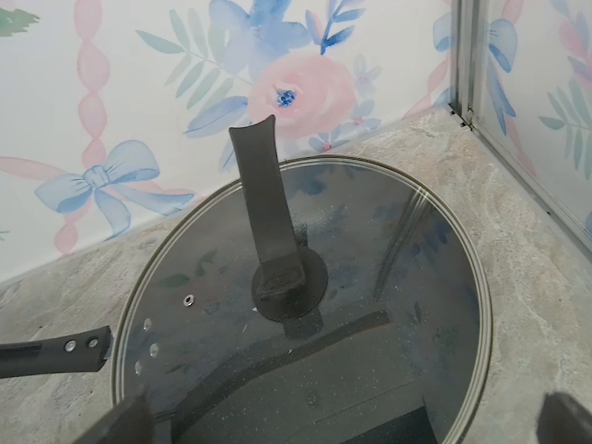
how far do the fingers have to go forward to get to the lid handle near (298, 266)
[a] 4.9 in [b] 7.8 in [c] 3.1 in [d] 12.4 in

b

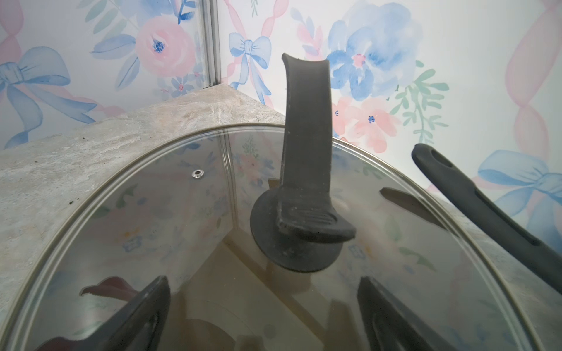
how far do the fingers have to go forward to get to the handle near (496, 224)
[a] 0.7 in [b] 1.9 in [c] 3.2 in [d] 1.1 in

c

